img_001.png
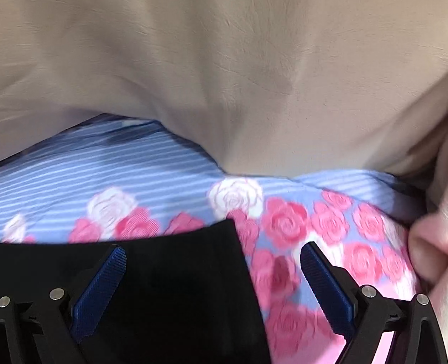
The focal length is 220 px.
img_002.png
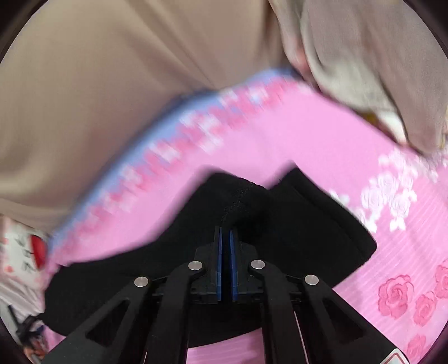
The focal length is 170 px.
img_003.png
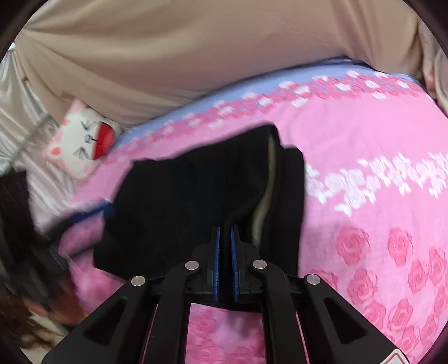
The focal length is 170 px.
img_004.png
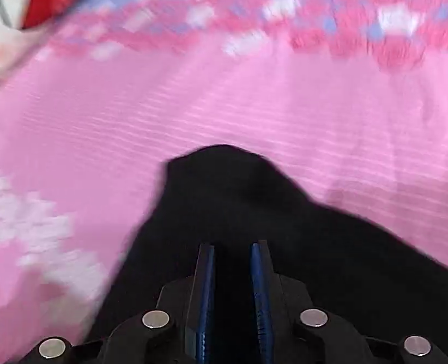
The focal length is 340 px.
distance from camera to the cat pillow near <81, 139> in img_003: 56.7 cm
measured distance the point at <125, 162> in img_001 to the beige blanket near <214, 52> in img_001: 12.1 cm
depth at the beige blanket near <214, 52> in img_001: 7.0 cm
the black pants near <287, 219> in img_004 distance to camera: 15.6 cm
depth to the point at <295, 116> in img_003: 27.3 cm
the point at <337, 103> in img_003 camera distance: 24.7 cm
